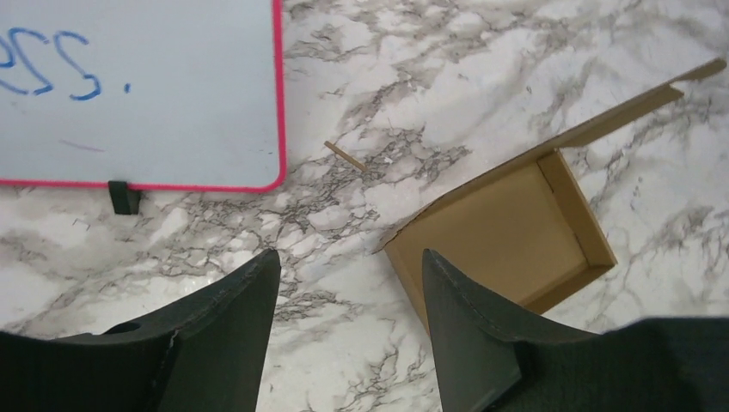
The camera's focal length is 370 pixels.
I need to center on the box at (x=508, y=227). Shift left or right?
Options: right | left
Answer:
right
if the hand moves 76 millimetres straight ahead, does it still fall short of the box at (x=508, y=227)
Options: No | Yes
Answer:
Yes
